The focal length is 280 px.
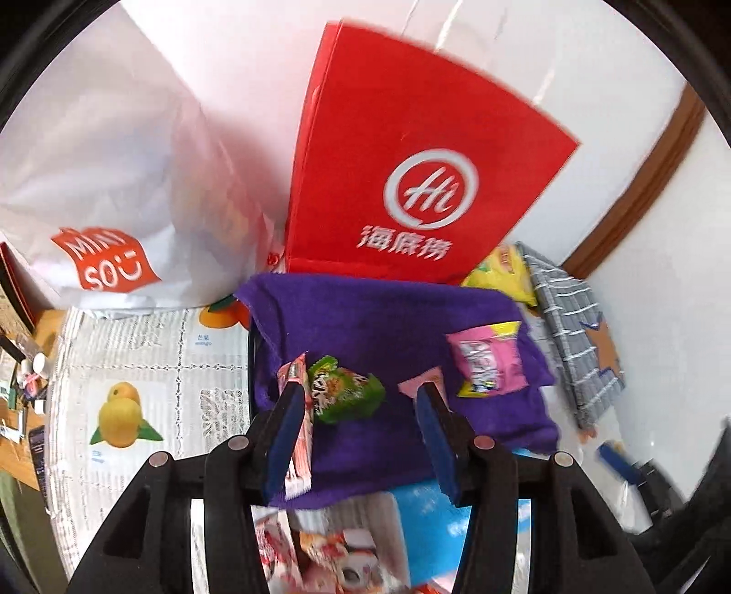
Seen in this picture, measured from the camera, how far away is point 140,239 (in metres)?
0.15

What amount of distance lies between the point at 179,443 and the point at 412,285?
294mm

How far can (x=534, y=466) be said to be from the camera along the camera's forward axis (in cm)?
6.5

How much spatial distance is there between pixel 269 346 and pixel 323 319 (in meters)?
0.07

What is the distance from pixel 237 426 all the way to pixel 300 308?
0.439ft

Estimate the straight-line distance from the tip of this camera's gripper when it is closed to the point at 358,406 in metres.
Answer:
0.10

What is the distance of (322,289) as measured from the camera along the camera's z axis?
286 millimetres

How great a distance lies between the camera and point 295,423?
9.8 centimetres

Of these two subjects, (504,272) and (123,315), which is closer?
(123,315)

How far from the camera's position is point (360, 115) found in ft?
0.50

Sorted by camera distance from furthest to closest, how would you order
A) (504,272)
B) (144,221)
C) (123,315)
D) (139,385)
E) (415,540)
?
1. (504,272)
2. (123,315)
3. (139,385)
4. (415,540)
5. (144,221)

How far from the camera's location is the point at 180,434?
0.19 metres

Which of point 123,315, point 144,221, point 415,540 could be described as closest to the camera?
point 144,221

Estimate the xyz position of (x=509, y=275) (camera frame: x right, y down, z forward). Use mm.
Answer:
(237, -67, 398)

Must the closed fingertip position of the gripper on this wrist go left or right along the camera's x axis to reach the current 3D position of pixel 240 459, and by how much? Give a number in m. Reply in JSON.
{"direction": "left", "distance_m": 0.033}

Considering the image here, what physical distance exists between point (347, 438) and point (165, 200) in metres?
0.24

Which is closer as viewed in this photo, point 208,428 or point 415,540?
point 415,540

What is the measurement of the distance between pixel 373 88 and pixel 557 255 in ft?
2.08

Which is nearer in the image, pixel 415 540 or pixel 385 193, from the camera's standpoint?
pixel 415 540

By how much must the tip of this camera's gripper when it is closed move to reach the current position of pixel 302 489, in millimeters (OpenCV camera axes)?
(-39, 81, 30)

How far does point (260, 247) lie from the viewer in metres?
0.28

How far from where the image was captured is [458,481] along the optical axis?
0.06 m

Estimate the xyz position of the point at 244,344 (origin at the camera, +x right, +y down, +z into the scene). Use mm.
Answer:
(-115, 27, 261)

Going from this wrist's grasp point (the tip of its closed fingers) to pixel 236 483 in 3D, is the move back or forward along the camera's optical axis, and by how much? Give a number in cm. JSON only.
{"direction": "back", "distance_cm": 7.3}

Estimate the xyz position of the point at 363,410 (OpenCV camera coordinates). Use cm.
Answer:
(0.3, 7.7, 22.5)

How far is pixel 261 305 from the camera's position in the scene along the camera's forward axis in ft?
0.82
